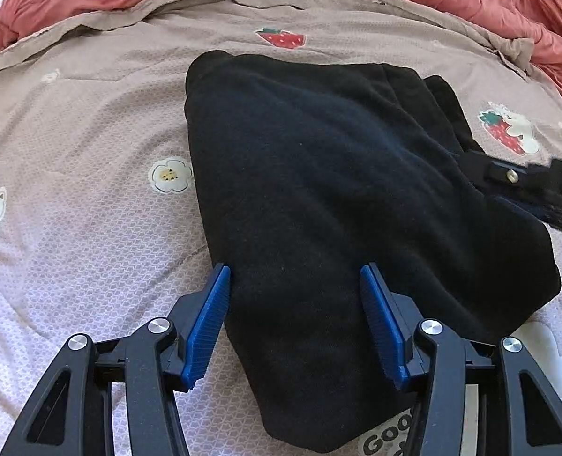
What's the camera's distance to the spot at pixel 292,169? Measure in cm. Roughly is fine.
approx. 14 centimeters
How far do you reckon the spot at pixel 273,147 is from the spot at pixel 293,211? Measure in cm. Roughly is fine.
approx. 4 centimeters
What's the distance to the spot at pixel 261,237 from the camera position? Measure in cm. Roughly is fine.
approx. 12 centimeters
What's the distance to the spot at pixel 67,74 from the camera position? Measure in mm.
approx. 245 millimeters
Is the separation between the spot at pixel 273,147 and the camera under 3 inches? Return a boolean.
false
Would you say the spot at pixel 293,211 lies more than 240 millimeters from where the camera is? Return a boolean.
false
